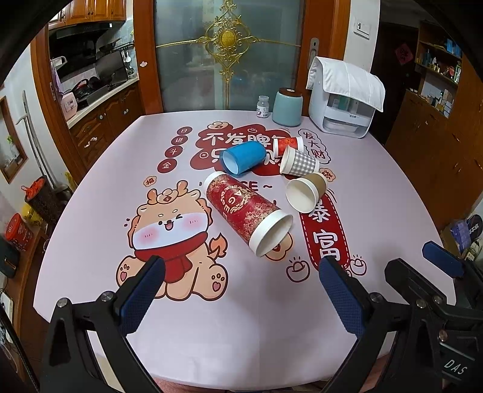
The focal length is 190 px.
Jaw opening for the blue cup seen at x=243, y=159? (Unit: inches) 2.7in.
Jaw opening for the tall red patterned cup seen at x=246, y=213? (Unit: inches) 2.8in.
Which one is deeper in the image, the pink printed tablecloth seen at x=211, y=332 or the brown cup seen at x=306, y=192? The brown cup.
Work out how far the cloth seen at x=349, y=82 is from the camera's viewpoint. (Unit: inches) 18.0in.
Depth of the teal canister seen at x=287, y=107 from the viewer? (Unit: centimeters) 59.2cm.
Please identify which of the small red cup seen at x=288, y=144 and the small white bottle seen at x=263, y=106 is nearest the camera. The small red cup.
